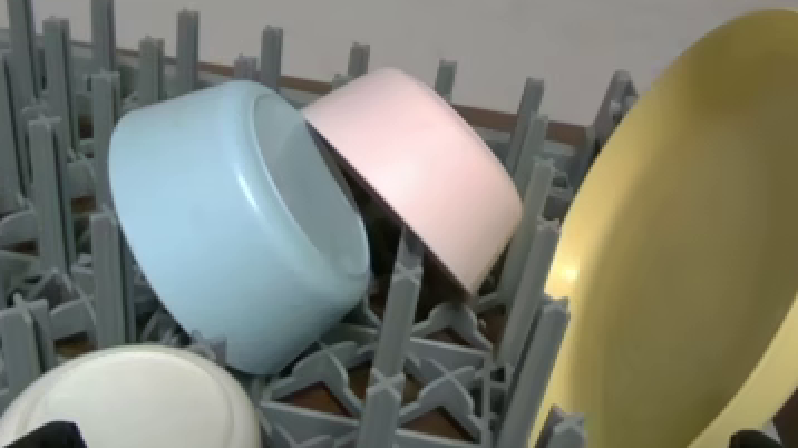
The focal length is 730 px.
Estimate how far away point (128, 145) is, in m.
0.255
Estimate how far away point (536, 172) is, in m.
0.340
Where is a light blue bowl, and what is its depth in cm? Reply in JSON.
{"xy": [239, 221], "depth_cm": 24.1}
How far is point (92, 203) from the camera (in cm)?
39.9
